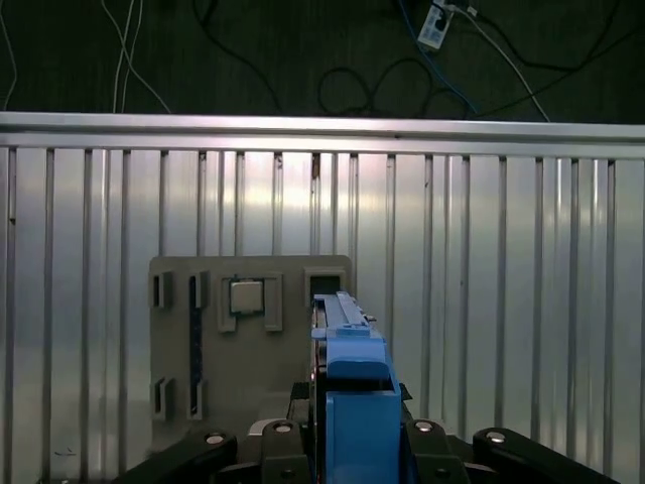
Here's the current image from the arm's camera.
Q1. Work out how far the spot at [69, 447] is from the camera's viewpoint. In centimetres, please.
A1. The camera is 41.5cm from the spot at [69, 447].

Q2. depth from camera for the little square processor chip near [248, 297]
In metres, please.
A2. About 0.405m.

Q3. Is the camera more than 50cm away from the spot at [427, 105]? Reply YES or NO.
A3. YES.

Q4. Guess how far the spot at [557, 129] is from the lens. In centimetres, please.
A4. The depth is 42.5cm.

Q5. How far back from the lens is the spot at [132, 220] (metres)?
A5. That's 0.420m.

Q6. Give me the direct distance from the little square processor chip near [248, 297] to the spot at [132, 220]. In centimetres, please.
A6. It comes to 14.9cm.

